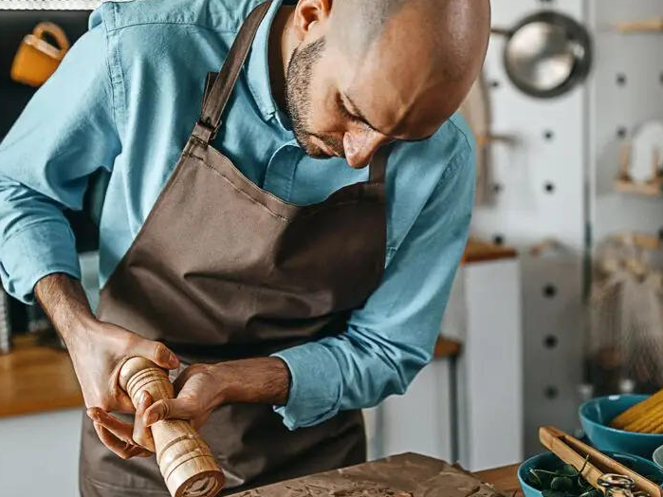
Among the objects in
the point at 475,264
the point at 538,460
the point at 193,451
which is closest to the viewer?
the point at 193,451

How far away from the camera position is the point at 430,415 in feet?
8.85

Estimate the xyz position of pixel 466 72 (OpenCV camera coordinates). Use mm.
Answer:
(153, -200, 1170)

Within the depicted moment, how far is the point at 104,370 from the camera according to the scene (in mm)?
1320

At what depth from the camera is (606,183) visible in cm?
310

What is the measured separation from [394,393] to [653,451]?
0.42 meters

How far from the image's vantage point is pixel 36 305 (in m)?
2.87

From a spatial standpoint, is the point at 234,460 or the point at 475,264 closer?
the point at 234,460

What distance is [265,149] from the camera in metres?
1.52

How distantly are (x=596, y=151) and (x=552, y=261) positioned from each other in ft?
1.17

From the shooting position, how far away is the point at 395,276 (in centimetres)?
163

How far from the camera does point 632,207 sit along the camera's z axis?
3146 millimetres

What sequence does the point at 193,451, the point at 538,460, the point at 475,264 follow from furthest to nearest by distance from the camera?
the point at 475,264
the point at 538,460
the point at 193,451

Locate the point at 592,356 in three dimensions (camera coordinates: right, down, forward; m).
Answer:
(0.78, 0.32, 3.06)

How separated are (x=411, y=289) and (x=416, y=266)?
0.04 meters

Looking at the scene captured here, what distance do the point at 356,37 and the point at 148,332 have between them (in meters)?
0.63

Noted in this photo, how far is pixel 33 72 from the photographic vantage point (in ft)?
8.99

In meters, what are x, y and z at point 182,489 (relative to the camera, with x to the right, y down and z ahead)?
(-0.16, 0.26, 1.12)

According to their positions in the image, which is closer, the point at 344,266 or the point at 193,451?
the point at 193,451

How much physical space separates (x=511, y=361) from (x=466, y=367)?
0.48 ft

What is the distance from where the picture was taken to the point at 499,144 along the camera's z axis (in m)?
3.09

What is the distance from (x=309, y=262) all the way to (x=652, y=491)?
1.97 feet
